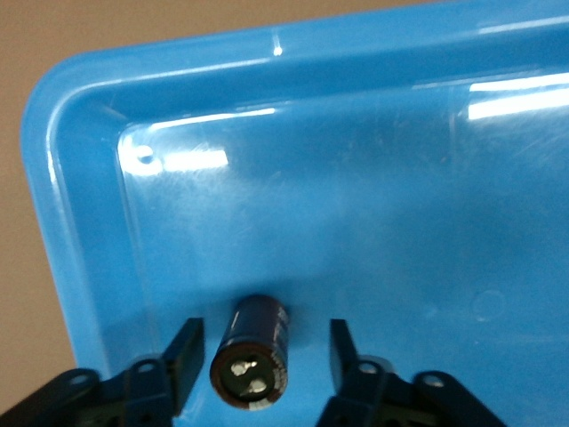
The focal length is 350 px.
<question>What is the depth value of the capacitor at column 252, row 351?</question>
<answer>13.1 cm.</answer>
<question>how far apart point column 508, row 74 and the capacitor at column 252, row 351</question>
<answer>16.0 cm.</answer>
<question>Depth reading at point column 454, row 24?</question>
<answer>12.2 cm.</answer>
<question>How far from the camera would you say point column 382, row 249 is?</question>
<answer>16.8 cm.</answer>
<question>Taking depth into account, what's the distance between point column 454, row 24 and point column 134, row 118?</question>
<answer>13.4 cm.</answer>
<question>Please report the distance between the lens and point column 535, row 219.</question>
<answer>16.3 cm.</answer>
